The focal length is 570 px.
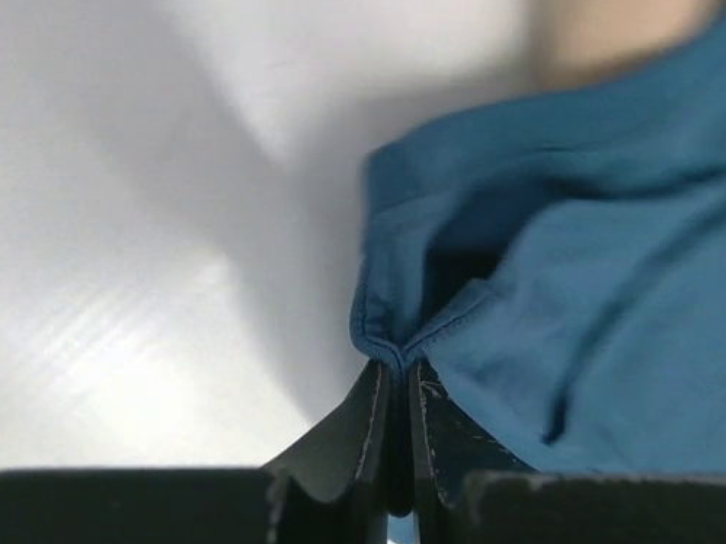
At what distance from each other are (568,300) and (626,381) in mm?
69

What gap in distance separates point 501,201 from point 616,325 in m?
0.093

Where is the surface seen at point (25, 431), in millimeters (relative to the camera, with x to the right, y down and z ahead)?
(-107, 51, 186)

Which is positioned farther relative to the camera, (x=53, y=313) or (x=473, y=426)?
(x=53, y=313)

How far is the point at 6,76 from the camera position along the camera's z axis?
0.499ft

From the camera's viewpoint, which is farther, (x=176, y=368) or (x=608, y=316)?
(x=608, y=316)

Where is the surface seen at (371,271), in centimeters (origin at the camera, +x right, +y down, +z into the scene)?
(0.3, 0.0, 18.5)

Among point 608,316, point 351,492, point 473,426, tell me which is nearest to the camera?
point 351,492

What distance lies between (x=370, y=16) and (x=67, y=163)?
9.7cm

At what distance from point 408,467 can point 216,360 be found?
0.107m

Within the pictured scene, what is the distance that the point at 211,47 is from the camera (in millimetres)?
166

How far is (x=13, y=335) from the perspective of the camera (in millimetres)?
175

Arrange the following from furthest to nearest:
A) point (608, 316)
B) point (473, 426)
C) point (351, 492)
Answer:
point (608, 316) → point (473, 426) → point (351, 492)

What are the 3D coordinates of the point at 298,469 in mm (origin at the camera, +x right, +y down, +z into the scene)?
(-9, 26, 76)

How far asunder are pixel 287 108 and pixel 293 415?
0.114 meters

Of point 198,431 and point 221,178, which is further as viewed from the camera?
point 198,431

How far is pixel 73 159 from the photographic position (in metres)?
0.164

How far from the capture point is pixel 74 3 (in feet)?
0.498

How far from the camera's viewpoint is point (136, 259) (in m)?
0.179

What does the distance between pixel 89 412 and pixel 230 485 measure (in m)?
0.181

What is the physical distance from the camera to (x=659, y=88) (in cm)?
21.0

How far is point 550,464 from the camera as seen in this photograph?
0.261m

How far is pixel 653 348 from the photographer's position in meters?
0.265
